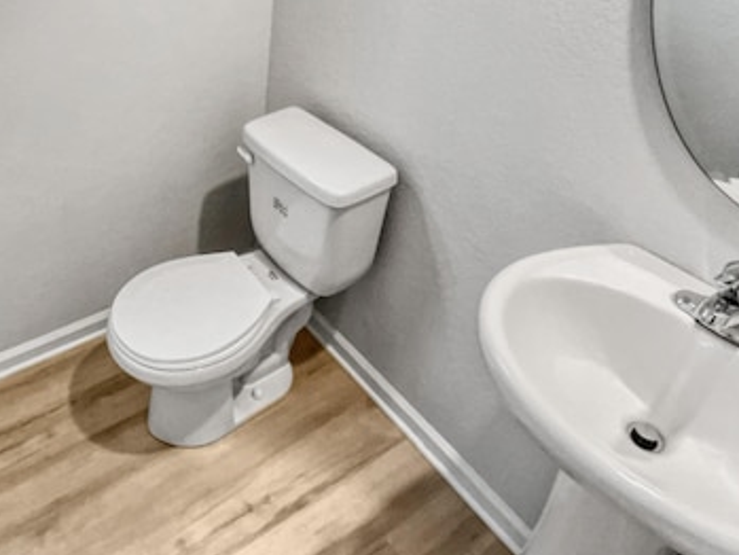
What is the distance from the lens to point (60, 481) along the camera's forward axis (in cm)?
163

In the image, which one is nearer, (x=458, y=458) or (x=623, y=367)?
(x=623, y=367)

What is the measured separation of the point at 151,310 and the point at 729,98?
3.93 ft

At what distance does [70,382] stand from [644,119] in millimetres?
1527

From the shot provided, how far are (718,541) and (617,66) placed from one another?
27.9 inches

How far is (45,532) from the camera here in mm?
1531

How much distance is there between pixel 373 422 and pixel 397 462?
0.13 meters

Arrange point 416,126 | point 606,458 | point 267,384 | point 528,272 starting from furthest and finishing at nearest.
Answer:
point 267,384
point 416,126
point 528,272
point 606,458

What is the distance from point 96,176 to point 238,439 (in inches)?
29.8

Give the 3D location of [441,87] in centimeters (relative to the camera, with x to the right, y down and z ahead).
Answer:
(14, -39, 142)

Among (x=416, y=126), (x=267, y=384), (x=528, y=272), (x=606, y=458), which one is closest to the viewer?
(x=606, y=458)

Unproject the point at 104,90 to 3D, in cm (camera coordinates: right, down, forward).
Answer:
(-62, -44, 158)

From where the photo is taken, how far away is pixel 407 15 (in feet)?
4.66

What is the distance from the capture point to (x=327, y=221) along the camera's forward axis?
1560mm

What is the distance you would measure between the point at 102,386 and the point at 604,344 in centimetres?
131

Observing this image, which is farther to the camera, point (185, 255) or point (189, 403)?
point (185, 255)

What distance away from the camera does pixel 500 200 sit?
140cm

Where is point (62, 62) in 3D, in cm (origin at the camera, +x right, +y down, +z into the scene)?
(-68, -48, 147)

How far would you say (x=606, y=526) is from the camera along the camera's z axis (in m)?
1.11

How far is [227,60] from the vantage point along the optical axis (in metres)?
1.77

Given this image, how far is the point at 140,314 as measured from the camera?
155 cm

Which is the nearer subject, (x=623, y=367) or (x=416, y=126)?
(x=623, y=367)

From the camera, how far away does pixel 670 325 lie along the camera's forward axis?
110cm
